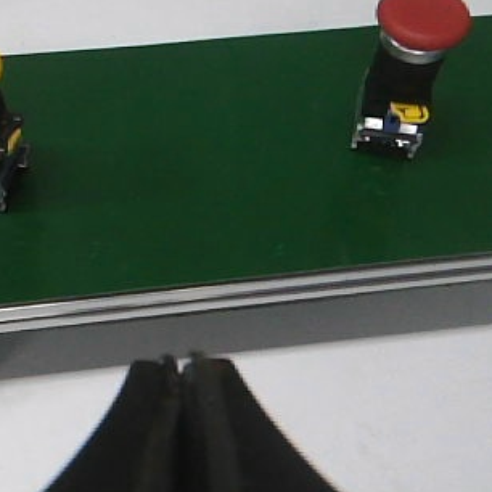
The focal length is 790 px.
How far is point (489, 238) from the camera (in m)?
0.35
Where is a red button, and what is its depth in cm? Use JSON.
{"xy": [426, 18], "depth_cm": 32.4}
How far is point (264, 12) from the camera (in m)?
0.54
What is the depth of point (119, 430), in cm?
9.6
